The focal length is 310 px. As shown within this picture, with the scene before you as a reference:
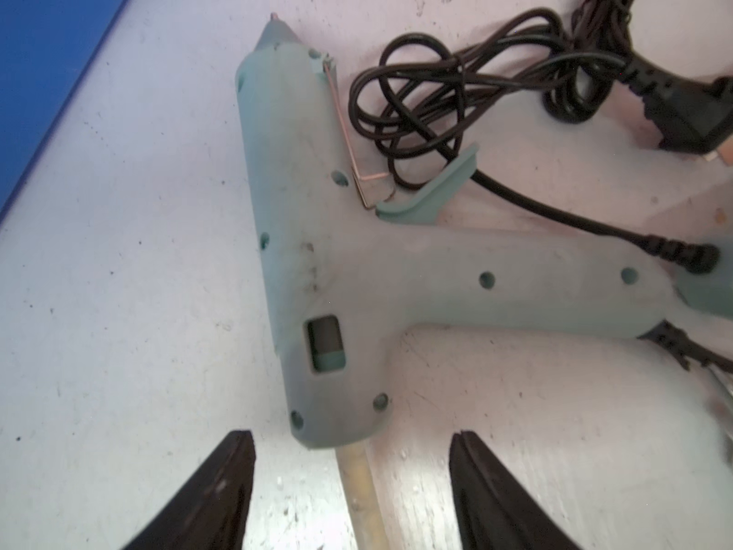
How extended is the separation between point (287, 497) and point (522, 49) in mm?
226

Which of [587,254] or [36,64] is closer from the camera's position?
[587,254]

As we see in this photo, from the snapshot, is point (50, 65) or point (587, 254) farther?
point (50, 65)

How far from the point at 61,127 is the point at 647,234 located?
29.1 centimetres

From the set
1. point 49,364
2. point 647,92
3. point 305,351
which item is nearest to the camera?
point 305,351

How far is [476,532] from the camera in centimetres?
8.0

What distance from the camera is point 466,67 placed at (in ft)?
0.458

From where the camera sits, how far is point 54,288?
0.152 meters

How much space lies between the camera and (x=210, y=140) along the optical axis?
157 millimetres

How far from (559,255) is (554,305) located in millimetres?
17

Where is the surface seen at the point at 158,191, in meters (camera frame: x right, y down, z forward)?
(-0.108, -0.040, 0.155)

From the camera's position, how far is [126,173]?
15.8 cm

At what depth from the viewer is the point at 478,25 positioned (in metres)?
0.156

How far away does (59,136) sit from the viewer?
16.2cm

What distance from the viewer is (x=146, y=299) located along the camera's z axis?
0.490 feet

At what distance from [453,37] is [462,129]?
6.0 cm

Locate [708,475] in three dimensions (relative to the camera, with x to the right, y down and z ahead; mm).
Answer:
(138, 75, 128)

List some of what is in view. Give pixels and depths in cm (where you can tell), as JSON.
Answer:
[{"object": "yellowish glue stick", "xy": [362, 486]}, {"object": "pale green glue gun", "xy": [295, 214], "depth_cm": 10.9}]
